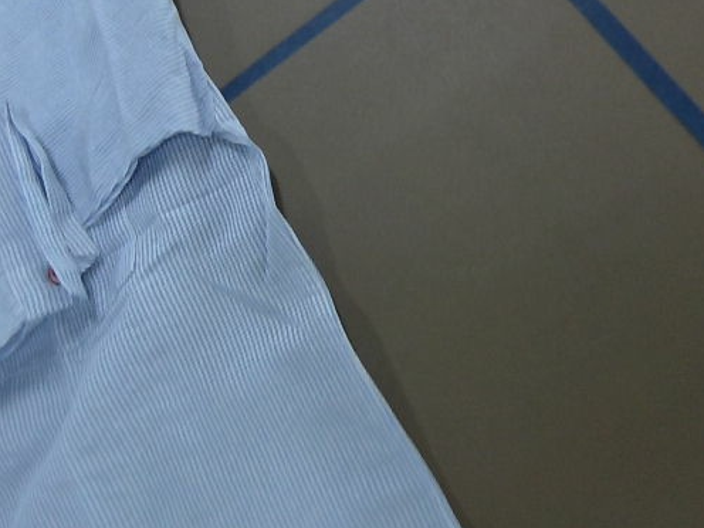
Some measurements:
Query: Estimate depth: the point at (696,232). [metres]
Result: 0.258 metres
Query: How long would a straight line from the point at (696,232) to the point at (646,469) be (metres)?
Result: 0.094 metres
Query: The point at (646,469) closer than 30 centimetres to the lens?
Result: yes
